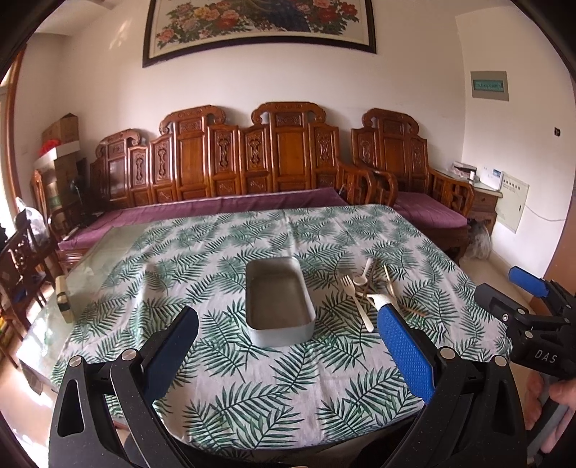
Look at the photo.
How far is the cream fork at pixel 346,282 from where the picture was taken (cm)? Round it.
Roughly 51 centimeters.
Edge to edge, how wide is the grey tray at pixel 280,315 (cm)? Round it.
Roughly 14 centimeters.
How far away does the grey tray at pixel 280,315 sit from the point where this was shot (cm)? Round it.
Roughly 43 centimeters.
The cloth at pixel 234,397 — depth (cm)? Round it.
Roughly 28 centimeters.
